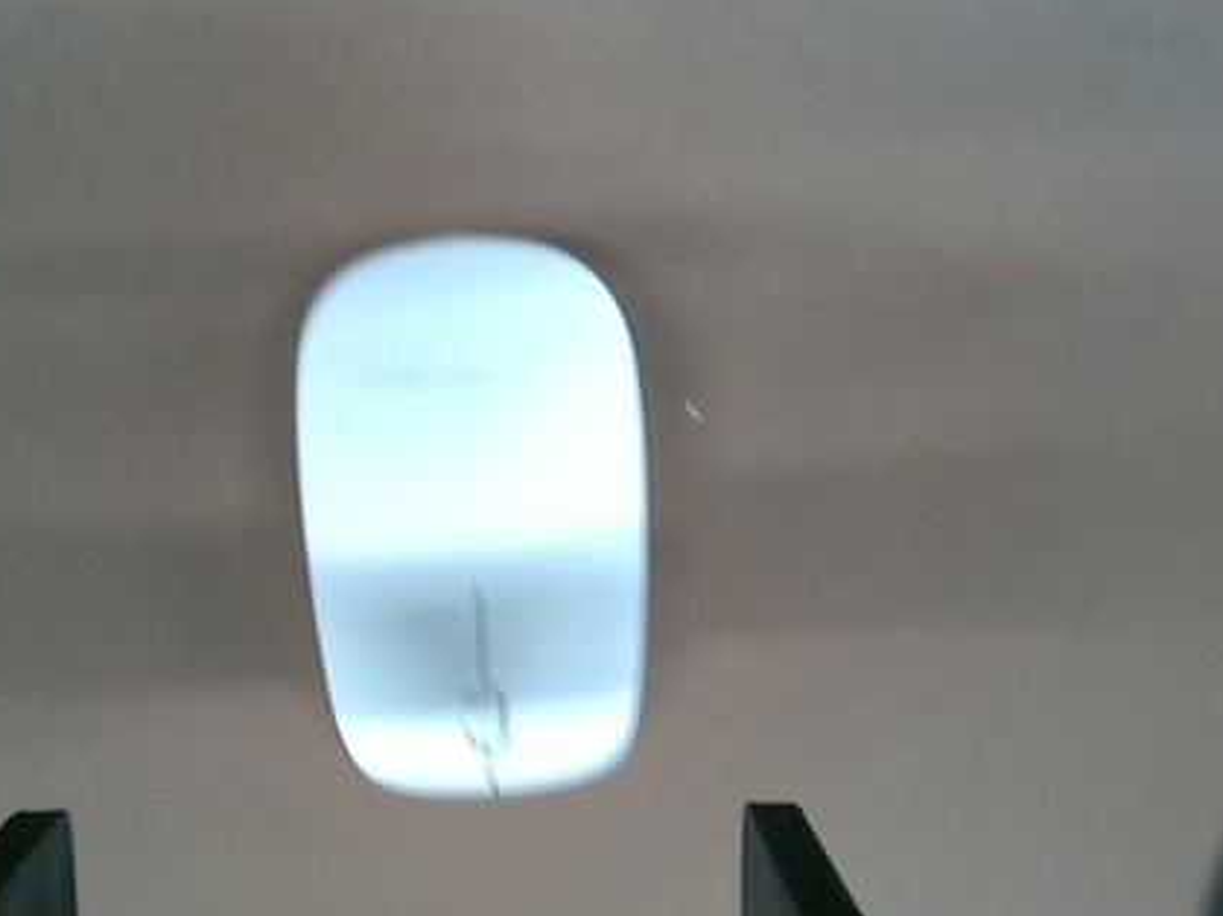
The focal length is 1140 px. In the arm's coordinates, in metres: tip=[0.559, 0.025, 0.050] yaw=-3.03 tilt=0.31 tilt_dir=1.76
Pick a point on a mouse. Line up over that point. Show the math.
Mouse: at (471, 520)
Spot straight below the gripper: (422, 628)
Error right in the image ≈ 0.010 m
Error up in the image ≈ 0.023 m
Image right, in the arm's axes = (cos(yaw), sin(yaw)) = (cos(-3.03), sin(-3.03)) = (-0.994, -0.111)
Image up, in the arm's axes = (-sin(yaw), cos(yaw)) = (0.111, -0.994)
Move = error right × image right + error up × image up = 0.010 × (-0.994, -0.111) + 0.023 × (0.111, -0.994) = (-0.007, -0.024) m
Target = tip + move = (0.559, 0.025) + (-0.007, -0.024) = (0.552, 0.001) m
Length of the move = √((-0.007)² + (-0.024)²) = 0.025 m
Already lined up (within 0.02 m)? 0.025 ≥ 0.02, so no
